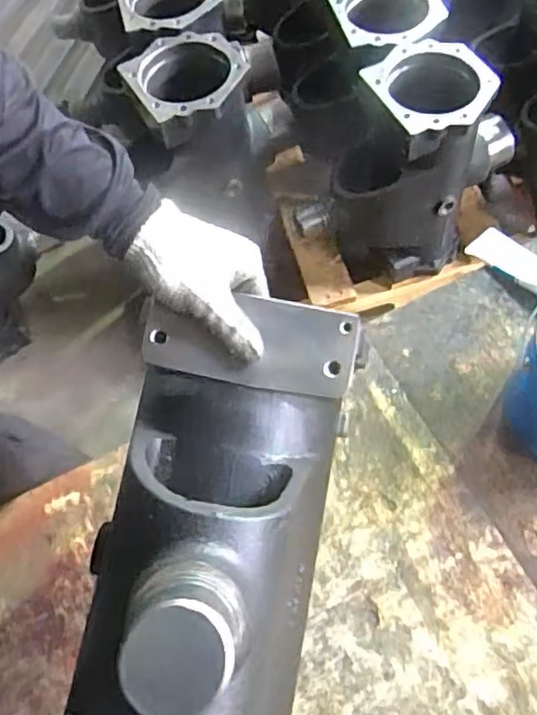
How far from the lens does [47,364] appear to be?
1.414m

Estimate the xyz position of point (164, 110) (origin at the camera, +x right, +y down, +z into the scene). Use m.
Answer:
(-0.158, -0.379, 0.962)

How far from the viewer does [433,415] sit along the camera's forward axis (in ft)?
2.476

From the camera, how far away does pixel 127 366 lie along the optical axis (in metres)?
1.392

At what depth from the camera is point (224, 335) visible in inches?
18.37

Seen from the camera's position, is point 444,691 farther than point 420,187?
No

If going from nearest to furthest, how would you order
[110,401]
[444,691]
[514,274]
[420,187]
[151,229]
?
[151,229], [444,691], [514,274], [420,187], [110,401]

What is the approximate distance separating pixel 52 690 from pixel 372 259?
0.894 metres

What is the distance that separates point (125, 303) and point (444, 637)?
40.04 inches

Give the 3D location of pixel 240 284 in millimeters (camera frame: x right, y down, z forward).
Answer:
(-21, -56, 483)

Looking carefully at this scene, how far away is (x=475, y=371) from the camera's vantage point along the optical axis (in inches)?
30.37

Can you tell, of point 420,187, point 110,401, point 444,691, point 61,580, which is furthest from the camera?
point 110,401

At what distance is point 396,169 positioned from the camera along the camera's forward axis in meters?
0.998

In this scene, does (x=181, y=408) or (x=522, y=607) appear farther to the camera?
(x=522, y=607)

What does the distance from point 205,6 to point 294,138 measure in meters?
0.273

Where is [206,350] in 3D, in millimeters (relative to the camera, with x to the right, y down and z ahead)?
(-45, -6, 477)

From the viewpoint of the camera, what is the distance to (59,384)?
54.64 inches

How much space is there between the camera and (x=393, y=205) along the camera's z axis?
1.079 metres

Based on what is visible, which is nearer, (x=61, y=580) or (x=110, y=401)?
(x=61, y=580)

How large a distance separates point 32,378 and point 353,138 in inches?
32.81

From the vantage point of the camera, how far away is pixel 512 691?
637 mm

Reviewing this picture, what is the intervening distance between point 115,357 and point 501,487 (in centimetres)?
92.0

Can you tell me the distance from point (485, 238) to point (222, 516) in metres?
0.618
